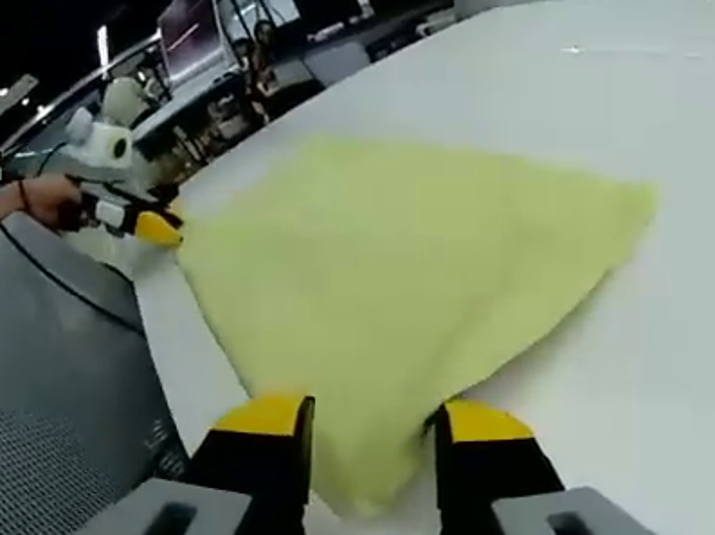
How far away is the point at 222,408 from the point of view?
0.183m

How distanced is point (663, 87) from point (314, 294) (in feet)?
1.147

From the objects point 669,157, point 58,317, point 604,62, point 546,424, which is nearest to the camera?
point 546,424

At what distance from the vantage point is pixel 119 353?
0.851 ft

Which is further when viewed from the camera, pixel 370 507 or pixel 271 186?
pixel 271 186

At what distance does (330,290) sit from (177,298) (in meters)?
0.167

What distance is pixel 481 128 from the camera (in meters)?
0.305

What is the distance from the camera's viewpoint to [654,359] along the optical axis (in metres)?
0.107

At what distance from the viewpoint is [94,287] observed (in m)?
0.312

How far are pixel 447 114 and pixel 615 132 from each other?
18.2 cm

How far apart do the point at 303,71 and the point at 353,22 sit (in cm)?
61.9

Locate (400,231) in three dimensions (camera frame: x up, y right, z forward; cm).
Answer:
(2.1, 2.5, 22.2)

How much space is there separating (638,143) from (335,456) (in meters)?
0.262

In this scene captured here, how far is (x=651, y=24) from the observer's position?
1.219 ft

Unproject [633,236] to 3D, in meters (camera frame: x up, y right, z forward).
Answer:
(0.011, 0.135, 0.151)

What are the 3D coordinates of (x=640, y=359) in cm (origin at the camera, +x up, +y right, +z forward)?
(-3.8, 10.5, 11.1)

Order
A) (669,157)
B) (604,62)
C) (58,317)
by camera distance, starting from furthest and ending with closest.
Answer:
(604,62), (58,317), (669,157)

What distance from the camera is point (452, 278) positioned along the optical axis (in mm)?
176

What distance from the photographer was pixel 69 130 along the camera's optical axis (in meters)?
0.311

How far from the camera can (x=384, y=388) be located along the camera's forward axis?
0.144 m

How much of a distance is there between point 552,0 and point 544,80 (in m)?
0.771

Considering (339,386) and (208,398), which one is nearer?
(339,386)

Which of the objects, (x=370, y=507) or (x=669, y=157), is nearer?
(x=370, y=507)
